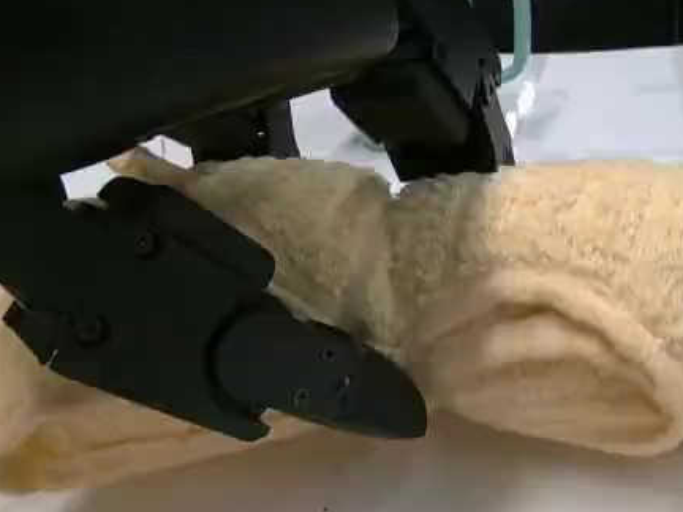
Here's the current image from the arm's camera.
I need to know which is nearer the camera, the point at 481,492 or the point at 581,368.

The point at 581,368 is closer to the camera.

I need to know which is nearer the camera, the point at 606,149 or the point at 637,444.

The point at 637,444 is closer to the camera.

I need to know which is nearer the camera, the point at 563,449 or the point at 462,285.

The point at 462,285 is closer to the camera.

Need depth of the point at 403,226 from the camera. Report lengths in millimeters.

Maybe 128 millimetres.

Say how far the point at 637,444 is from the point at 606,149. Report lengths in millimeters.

Somewhere around 185 millimetres.

